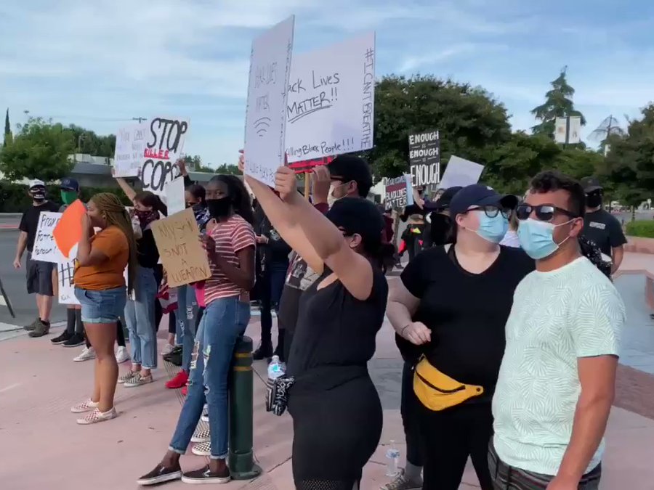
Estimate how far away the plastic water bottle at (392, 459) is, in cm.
451.6
